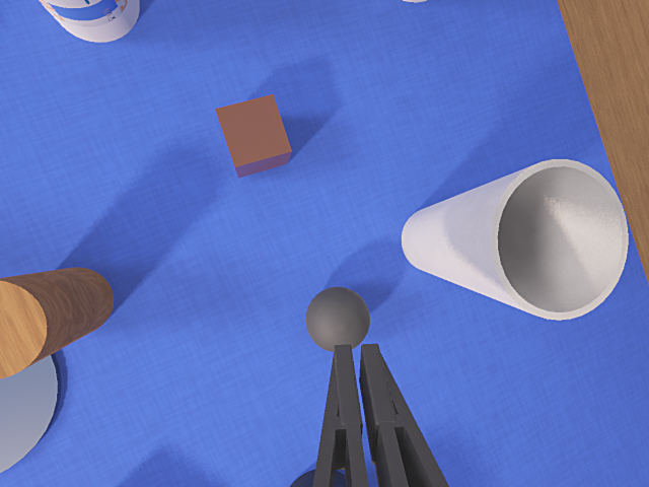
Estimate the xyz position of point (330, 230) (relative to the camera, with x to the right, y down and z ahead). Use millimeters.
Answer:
(4, -9, 230)

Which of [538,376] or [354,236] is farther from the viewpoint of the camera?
[538,376]

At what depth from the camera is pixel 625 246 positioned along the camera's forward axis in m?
0.144

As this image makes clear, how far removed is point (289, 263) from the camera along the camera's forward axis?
0.740ft

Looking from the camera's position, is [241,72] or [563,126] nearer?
[241,72]

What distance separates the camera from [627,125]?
1110 mm

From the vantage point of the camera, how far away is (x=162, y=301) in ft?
0.693

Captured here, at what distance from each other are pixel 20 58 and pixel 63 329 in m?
0.161

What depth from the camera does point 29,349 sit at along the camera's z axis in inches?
5.52

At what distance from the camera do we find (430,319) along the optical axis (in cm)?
24.5

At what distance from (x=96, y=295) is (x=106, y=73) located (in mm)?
131

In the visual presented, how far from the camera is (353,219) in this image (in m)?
0.233

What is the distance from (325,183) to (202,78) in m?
0.100

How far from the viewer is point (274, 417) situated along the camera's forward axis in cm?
22.5

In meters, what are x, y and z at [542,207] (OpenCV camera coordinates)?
(0.111, -0.018, 0.174)

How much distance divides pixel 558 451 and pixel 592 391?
55mm
